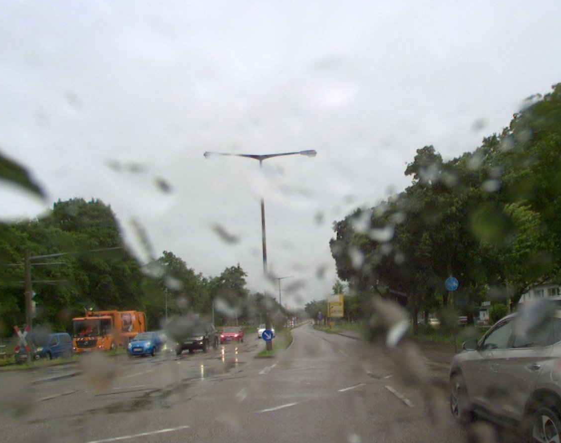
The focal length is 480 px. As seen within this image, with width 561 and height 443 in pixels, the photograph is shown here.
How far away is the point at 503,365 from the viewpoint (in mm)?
5240

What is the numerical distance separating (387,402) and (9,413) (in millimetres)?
7053

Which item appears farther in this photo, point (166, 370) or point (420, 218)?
point (420, 218)

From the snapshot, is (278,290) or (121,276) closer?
(278,290)

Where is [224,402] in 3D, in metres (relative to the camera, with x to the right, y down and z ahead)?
(-1.07, 3.43, 8.93)

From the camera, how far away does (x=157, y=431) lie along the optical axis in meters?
6.50

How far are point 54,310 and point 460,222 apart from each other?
46.7m

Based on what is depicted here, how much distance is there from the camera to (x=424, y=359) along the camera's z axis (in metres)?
20.1

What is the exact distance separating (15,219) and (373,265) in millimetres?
42905

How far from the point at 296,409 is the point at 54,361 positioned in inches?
839

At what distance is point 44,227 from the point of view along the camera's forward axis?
70031mm

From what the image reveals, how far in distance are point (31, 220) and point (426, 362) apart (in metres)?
53.6

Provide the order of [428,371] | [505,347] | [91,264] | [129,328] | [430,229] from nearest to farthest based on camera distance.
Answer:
[505,347], [428,371], [430,229], [129,328], [91,264]

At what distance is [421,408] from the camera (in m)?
7.75

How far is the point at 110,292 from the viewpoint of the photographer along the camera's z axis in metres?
68.3

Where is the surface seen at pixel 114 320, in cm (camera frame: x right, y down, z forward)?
(-1282, 766, 3740)

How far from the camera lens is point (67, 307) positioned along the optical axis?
58.2 m

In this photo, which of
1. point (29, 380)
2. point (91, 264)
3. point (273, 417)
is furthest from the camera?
point (91, 264)

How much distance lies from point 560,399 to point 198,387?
8.89 m

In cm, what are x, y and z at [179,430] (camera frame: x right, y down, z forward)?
(-144, 294, 658)

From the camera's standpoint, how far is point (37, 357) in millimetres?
27486

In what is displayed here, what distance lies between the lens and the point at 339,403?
843 centimetres

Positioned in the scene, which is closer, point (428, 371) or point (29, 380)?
point (428, 371)
